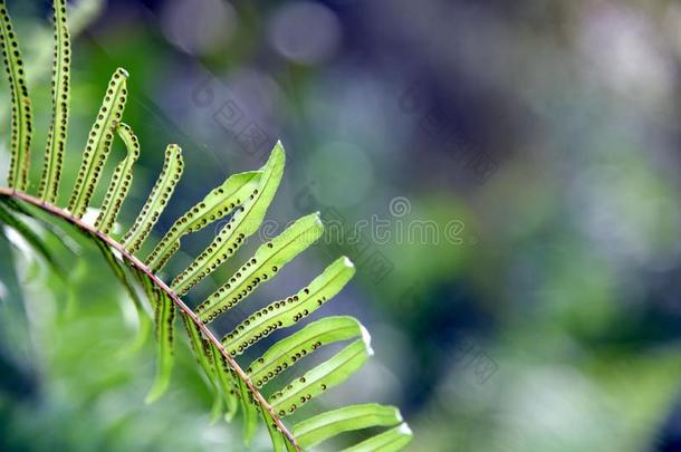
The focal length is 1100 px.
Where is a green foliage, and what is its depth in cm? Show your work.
Location: (99, 143)
Edge pixels: (75, 215), (124, 69)
Span in pixels = sqrt((124 - 75)^2 + (215 - 69)^2) = 154 px
Real span ≈ 4.4 cm
Depth = focal length * real span / span in pixels = 1100 * 4.4 / 154 = 31.4 cm
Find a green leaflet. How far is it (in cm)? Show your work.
Location: (236, 226)
Edge pixels: (181, 295), (285, 154)
Span in pixels = sqrt((285 - 181)^2 + (295 - 154)^2) = 175 px
Real span ≈ 5.0 cm
Depth = focal length * real span / span in pixels = 1100 * 5.0 / 175 = 31.4 cm
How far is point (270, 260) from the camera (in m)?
0.317
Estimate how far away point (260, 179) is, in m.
0.309
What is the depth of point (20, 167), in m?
0.305
